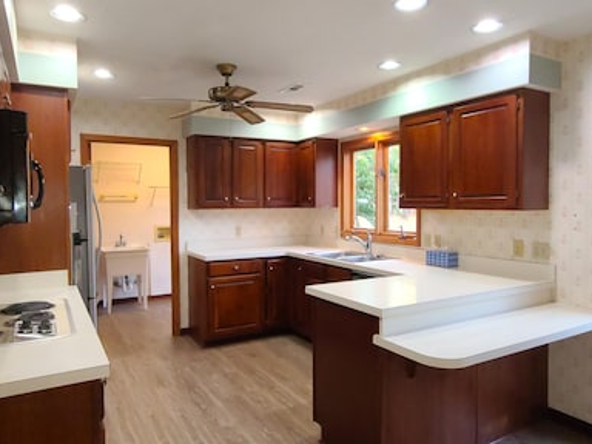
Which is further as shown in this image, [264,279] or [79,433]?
[264,279]

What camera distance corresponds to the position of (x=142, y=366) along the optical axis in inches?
153

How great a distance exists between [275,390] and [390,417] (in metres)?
1.36

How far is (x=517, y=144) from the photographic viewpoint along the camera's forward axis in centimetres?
278

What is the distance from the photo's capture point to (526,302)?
2.80m

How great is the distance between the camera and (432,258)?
3570 millimetres

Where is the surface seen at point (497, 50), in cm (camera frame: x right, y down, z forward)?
(126, -107, 289)

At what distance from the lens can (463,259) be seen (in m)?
3.46

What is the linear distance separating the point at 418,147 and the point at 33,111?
253cm

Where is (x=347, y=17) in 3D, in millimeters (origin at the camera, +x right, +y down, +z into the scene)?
(281, -1111, 2510)

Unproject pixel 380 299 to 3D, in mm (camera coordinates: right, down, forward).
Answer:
(429, 398, 2356)

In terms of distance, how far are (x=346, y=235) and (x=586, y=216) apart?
2410 millimetres

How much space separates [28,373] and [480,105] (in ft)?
9.21

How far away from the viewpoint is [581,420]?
2779mm

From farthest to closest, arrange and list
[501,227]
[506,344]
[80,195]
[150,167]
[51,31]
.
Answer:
1. [150,167]
2. [80,195]
3. [501,227]
4. [51,31]
5. [506,344]

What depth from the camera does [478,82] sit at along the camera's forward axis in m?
2.94

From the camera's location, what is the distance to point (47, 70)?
262 centimetres

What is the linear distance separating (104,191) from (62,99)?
378 cm

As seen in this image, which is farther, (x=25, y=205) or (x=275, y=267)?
(x=275, y=267)

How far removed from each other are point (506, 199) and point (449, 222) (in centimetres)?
79

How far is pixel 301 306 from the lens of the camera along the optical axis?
4.47 meters

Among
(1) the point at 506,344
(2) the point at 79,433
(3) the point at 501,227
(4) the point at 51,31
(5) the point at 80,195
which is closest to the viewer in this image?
(2) the point at 79,433

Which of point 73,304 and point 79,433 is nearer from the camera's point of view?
point 79,433
